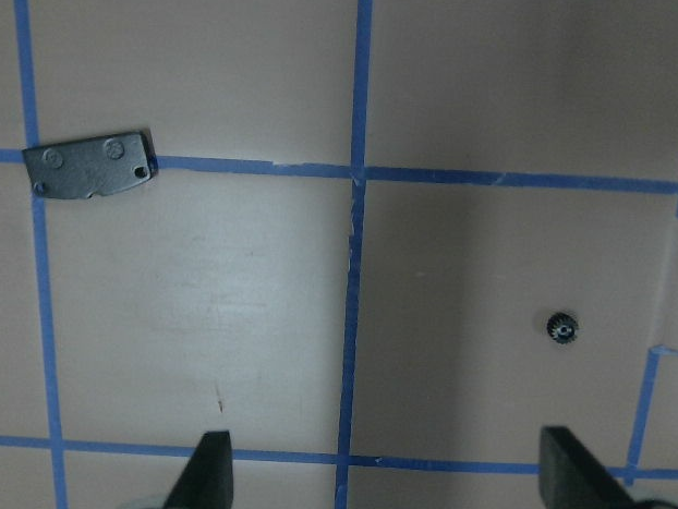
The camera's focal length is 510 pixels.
What's the camera's distance to the spot at (402,366)? Measure in cm. A rough figure will do. Write numbers in words.
Forty-one centimetres.

What's the camera's distance to the spot at (195,106)? Measure in cm. A rough figure will do. Write numbers in words.
Thirty-six centimetres.

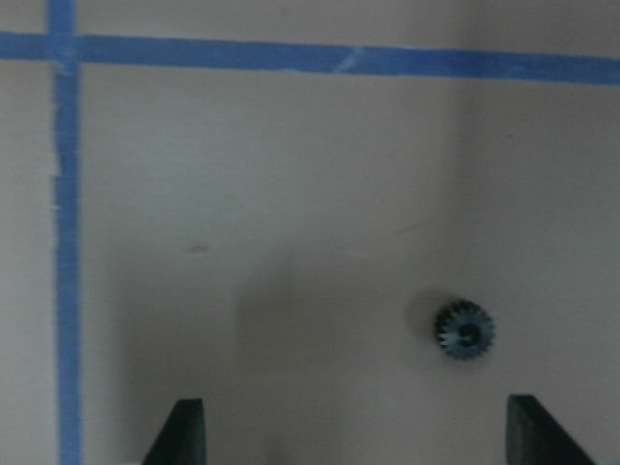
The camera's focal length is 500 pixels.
What's the camera's distance to the spot at (525,332)? Measure in cm. A rough figure will do. Write numbers in words.
Twenty centimetres.

What's the camera's distance to the spot at (392,136)? Measure in cm. A rough figure will do. Write numbers in words.
Nineteen centimetres.

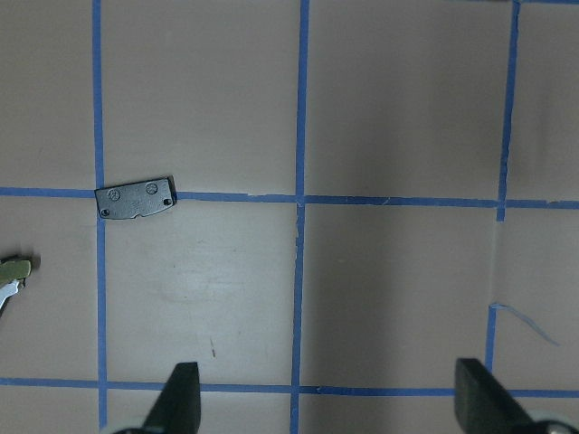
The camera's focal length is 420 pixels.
What's the camera's distance to the spot at (49,415)? Measure in cm. A rough figure will do. Write numbers in words.
Fifty-three centimetres.

What's the camera's distance to the spot at (78,233)? Measure in cm. A rough figure will do. Write numbers in words.
Fifty-one centimetres.

